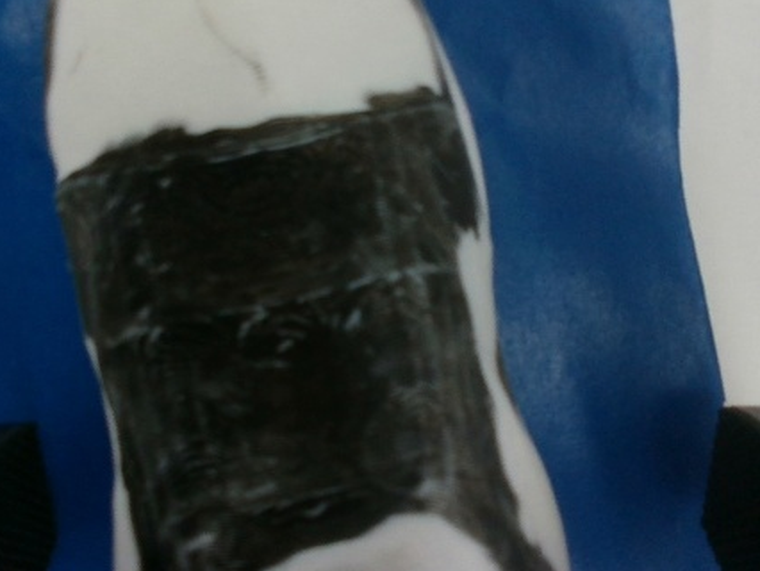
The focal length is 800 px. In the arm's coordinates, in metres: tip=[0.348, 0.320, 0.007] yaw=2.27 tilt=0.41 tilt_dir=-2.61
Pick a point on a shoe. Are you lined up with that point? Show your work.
Shoe: pixel (272, 343)
Going straight down, the gripper lands at: (398, 475)
Gap right in the image: about -0.017 m
Gap up in the image: about 0.022 m
Image right, in the arm's axes = (cos(yaw), sin(yaw)) = (cos(2.27), sin(2.27)) = (-0.644, 0.765)
Image up, in the arm's axes = (-sin(yaw), cos(yaw)) = (-0.765, -0.644)
Move = gap right * image right + gap up * image up = -0.017 * (-0.644, 0.765) + 0.022 * (-0.765, -0.644) = (-0.006, -0.027) m
New position = tip + move = (0.348, 0.320) + (-0.006, -0.027) = (0.342, 0.293) m
Length of the move = sqrt((-0.006)^2 + (-0.027)^2) = 0.028 m
Lined up (within 0.02 m)? 0.028 >= 0.02, so no
